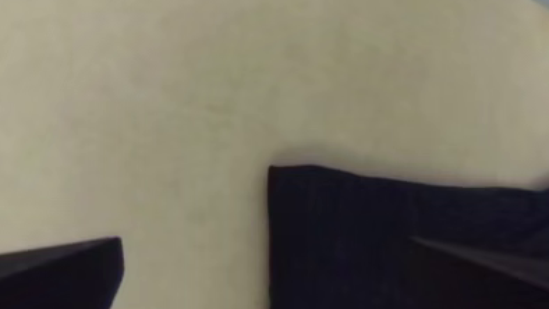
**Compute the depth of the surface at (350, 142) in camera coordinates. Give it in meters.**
0.283 meters

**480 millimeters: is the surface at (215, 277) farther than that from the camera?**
No

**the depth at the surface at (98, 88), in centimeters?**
23.6 centimeters

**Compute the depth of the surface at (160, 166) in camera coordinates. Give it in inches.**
9.7 inches

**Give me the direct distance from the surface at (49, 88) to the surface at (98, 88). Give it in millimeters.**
26 millimeters

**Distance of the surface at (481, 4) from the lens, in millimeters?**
324 millimeters

